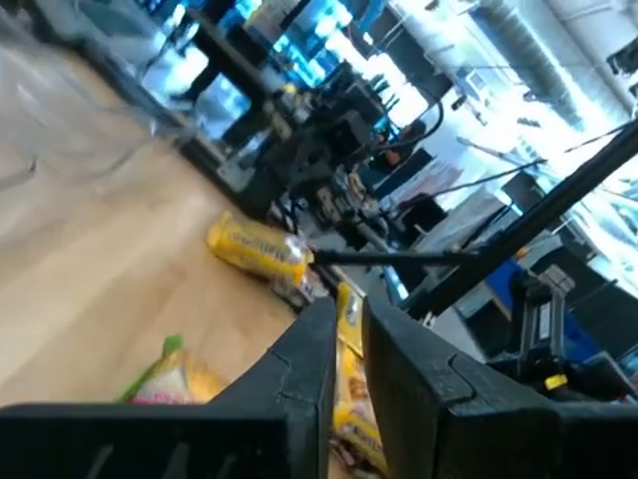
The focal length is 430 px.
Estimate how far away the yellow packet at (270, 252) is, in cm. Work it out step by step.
Actual size ~ 13.5 cm
Opposite edges: (209, 231), (308, 266)
Apparent size = sqrt((308 - 209)**2 + (266 - 231)**2) = 105 px
Distance from the camera = focal length * actual size / apparent size = 430 * 13.5 / 105 = 55.3 cm
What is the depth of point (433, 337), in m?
0.078
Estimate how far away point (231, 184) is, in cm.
73.2
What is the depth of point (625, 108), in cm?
400.9
